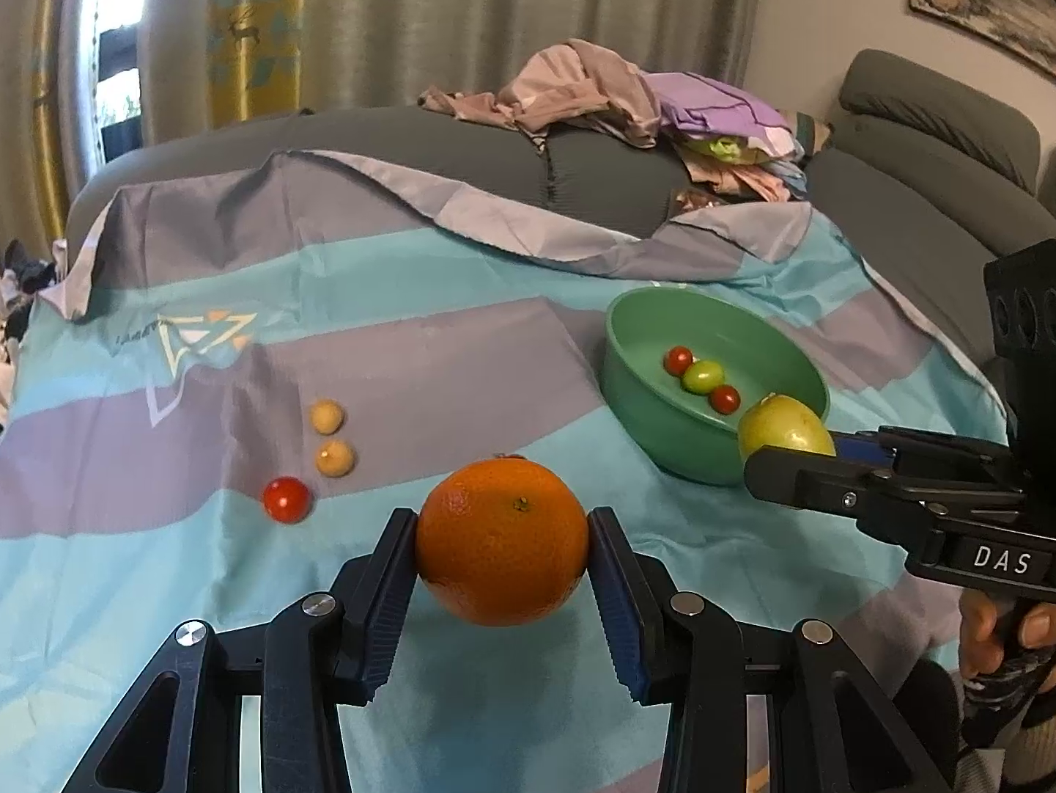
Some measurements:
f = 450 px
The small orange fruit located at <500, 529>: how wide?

I'd say 0.042 meters.

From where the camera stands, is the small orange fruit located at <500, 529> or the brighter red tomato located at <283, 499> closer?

The small orange fruit is nearer.

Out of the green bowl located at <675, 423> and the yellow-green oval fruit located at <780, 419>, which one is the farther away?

My answer is the green bowl.

